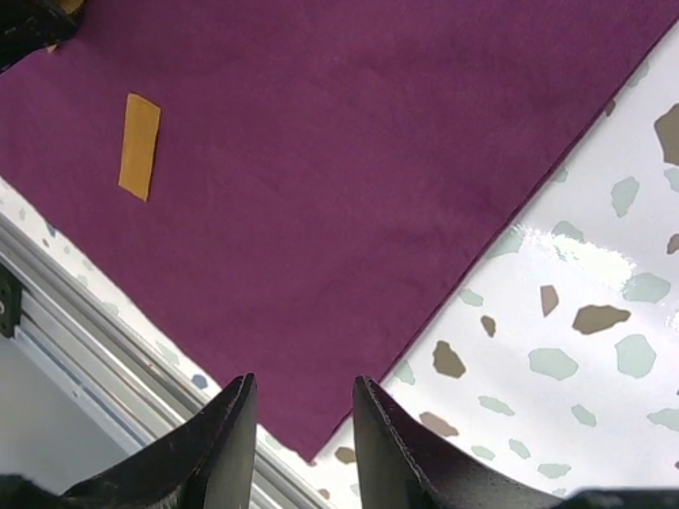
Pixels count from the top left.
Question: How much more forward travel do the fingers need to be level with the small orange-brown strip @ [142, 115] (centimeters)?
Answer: 19.8 centimeters.

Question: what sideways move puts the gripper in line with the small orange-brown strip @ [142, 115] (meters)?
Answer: Left 0.092 meters.

